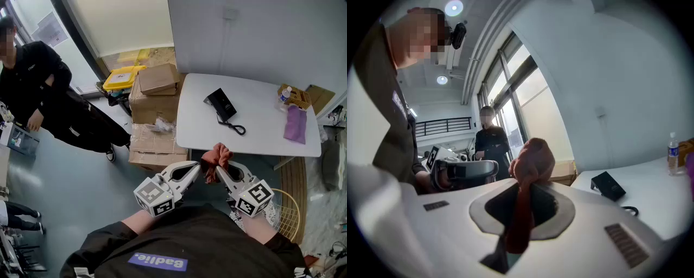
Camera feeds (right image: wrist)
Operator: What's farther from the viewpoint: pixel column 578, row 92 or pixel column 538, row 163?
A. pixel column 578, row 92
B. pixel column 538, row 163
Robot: A
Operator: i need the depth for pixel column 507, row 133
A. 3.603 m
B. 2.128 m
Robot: B
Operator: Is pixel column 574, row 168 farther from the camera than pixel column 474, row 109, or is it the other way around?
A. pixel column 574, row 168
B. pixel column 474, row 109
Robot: B
